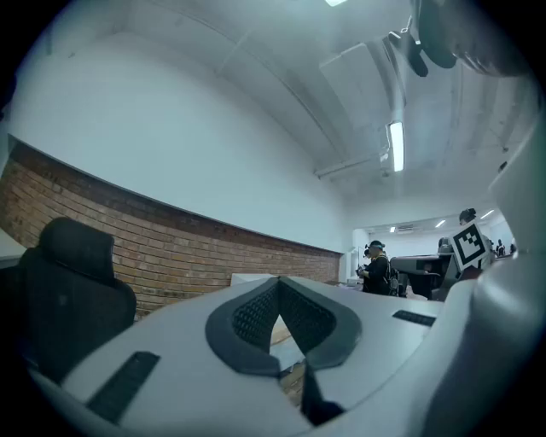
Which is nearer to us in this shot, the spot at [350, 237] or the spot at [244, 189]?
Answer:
The spot at [244, 189]
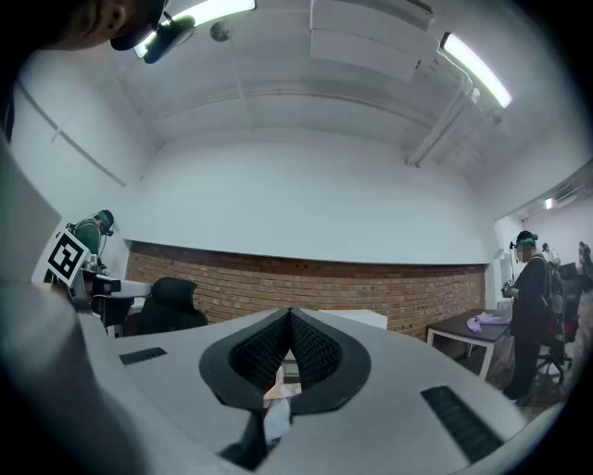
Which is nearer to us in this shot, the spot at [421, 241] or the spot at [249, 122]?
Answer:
The spot at [421, 241]
